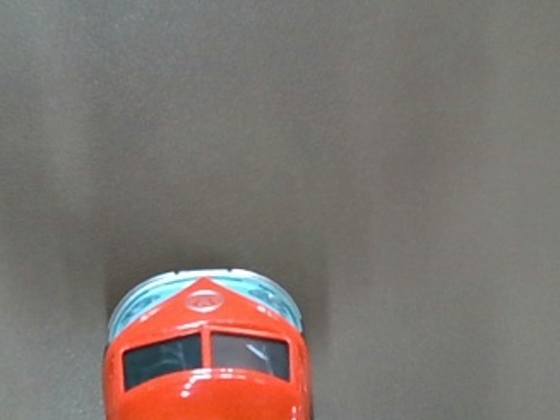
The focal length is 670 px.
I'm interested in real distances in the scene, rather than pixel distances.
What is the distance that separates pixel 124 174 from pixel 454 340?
0.337ft

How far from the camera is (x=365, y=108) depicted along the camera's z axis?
0.178 metres

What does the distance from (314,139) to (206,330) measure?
61mm

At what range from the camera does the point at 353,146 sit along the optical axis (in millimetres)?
179

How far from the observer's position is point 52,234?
0.170m

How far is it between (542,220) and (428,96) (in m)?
0.048

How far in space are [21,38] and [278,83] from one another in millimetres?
66

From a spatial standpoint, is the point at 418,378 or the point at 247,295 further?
the point at 418,378

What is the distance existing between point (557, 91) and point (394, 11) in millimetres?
51

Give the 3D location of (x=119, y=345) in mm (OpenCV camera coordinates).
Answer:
(-35, 30, 144)

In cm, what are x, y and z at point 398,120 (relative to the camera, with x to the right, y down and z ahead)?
(3.1, -2.4, 17.9)

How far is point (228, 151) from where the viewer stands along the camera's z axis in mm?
174

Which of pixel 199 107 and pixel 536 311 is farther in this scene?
pixel 536 311

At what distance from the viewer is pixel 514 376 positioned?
7.66 inches

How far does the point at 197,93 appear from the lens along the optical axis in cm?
17.1

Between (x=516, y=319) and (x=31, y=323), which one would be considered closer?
(x=31, y=323)

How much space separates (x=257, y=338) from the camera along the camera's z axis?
14.5cm

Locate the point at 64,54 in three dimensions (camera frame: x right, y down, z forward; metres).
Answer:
(-0.054, -0.039, 0.164)

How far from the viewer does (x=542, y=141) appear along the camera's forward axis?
7.33 inches

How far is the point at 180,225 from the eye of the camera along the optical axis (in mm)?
174

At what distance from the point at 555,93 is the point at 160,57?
0.354ft
